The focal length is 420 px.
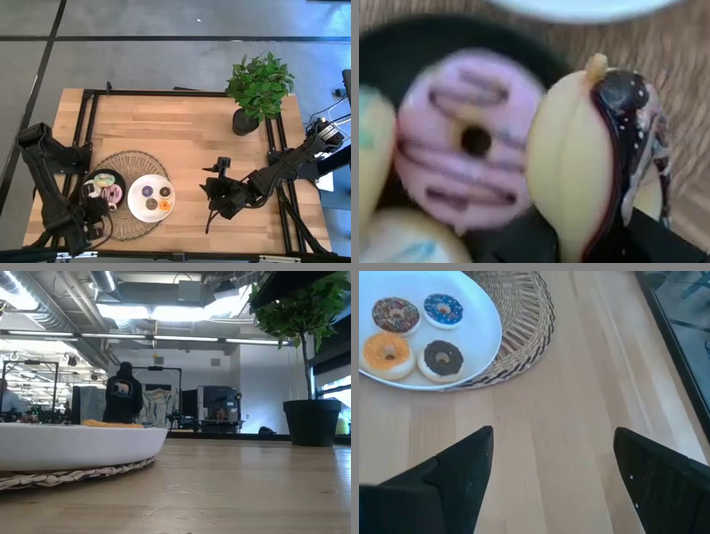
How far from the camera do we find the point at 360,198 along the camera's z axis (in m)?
0.180

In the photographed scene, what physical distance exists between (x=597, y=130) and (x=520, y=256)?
2.8 cm

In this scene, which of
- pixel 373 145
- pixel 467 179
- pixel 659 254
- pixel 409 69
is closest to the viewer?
pixel 659 254

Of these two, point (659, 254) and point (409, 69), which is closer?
point (659, 254)

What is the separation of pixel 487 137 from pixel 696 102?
108 mm

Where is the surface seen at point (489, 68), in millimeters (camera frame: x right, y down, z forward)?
(-22, -31, 204)

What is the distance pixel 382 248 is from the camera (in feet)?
0.684

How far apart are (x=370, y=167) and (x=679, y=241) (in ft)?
0.468

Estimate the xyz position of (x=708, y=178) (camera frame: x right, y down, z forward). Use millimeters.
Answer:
(90, 24, 218)

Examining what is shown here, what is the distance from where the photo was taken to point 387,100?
22.9cm

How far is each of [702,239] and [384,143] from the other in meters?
0.166

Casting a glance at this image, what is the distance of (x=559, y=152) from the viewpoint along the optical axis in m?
0.083

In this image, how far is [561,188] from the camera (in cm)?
8.2

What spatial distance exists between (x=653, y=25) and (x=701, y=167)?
78mm

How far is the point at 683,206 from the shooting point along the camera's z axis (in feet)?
0.721

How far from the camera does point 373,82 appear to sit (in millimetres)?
228

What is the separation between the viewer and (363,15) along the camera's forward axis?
25.4 cm

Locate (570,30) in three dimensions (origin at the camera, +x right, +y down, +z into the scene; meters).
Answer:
(0.020, -0.055, 0.230)

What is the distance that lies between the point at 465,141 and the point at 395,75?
0.190 feet

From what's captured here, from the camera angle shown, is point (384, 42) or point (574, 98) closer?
point (574, 98)

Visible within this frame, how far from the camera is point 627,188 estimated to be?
0.082 m

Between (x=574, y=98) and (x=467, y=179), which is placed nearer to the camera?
(x=574, y=98)

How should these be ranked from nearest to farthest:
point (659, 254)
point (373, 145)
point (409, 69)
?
1. point (659, 254)
2. point (373, 145)
3. point (409, 69)
